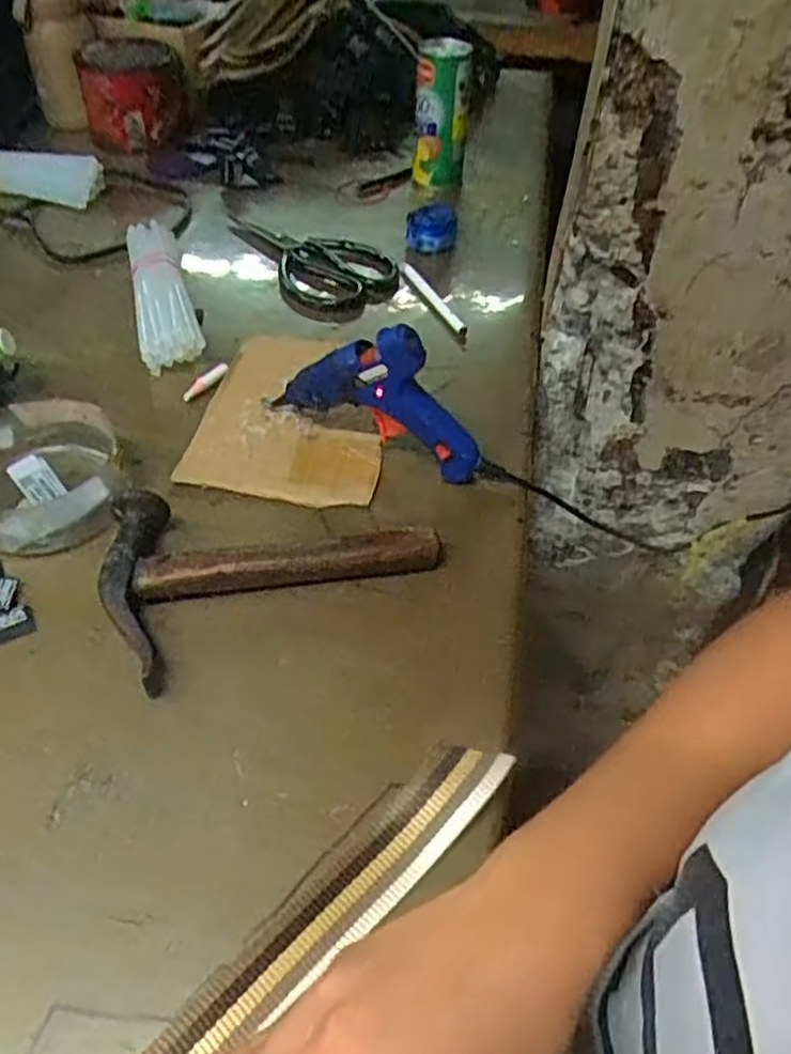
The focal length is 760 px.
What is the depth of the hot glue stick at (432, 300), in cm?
63.8
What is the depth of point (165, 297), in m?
0.60
